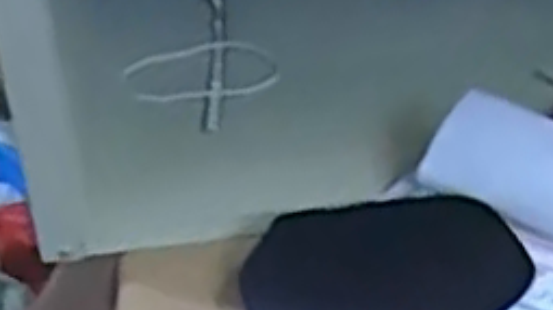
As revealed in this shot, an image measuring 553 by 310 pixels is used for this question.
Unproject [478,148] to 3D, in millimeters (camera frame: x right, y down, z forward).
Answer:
(86, -3, 518)

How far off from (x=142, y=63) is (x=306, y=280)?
24.3 centimetres

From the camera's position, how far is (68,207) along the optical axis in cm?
54.0

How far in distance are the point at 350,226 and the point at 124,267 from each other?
10.7 centimetres

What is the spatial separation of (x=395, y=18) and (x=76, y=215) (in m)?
0.302

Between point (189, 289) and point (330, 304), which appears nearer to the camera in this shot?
point (330, 304)

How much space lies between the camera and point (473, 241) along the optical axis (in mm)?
482

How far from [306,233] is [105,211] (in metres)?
0.107

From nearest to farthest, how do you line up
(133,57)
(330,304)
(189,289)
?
(330,304)
(189,289)
(133,57)

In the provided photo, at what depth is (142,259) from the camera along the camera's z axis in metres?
0.539

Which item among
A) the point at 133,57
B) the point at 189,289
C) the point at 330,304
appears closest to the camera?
the point at 330,304

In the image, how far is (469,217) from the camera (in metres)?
0.494

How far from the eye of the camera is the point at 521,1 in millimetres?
767

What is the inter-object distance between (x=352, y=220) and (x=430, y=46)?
307mm

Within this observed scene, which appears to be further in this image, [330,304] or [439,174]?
[439,174]

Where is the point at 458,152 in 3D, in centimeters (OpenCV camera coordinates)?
(7.8, -0.1, 51.7)

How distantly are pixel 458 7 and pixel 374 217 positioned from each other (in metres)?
0.302

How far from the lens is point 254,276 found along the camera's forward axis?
1.610 feet

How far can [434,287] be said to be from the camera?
464 millimetres

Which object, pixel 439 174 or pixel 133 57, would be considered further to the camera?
pixel 133 57

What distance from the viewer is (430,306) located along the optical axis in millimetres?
457

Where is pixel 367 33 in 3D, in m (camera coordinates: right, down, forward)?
(0.058, -0.077, 0.775)

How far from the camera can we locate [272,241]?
0.502 meters
